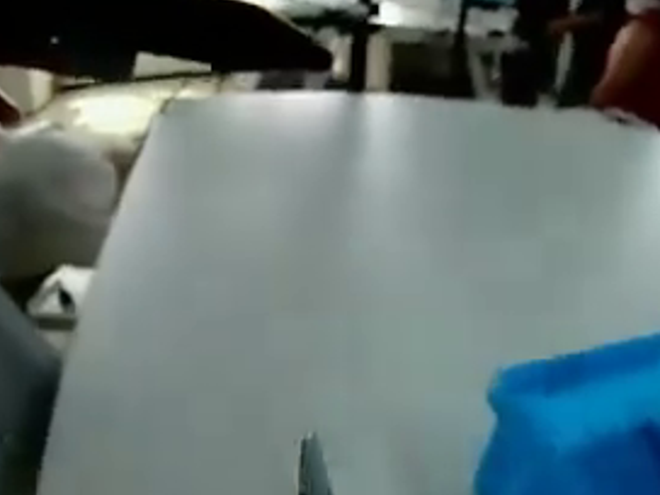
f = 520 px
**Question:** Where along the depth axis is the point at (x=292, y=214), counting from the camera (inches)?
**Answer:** 14.2

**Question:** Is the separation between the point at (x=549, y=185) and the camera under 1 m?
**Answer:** yes

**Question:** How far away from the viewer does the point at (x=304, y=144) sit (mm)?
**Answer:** 495

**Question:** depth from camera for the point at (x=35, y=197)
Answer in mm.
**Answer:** 671

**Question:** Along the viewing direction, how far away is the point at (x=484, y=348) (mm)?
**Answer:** 251

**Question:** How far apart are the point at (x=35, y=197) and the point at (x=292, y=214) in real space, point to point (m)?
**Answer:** 0.515

